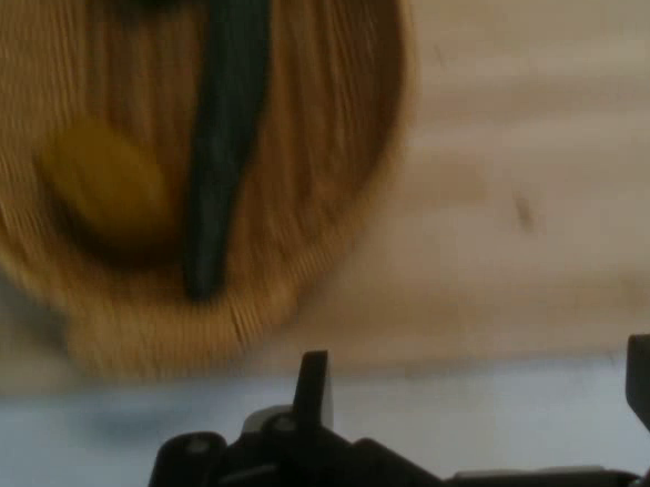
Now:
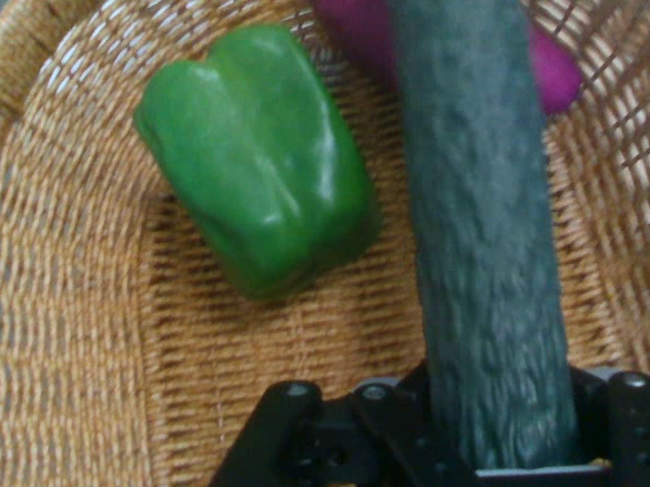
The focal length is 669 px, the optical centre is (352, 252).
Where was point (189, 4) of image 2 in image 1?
out of view
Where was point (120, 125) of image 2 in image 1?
out of view
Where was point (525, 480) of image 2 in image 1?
on the gripper
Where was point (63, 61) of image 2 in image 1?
out of view
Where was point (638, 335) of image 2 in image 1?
[343, 47]
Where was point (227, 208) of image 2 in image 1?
out of view
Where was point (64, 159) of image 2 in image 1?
out of view
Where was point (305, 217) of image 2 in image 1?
out of view
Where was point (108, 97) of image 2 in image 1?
out of view
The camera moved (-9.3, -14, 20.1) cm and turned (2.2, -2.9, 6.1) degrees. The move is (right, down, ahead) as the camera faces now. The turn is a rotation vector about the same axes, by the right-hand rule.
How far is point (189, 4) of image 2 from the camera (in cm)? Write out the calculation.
Match in image 1: out of view, so can't triangulate
Estimated depth ≈ 26.8 cm
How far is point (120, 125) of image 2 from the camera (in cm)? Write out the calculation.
Match in image 1: out of view, so can't triangulate
Estimated depth ≈ 26.9 cm
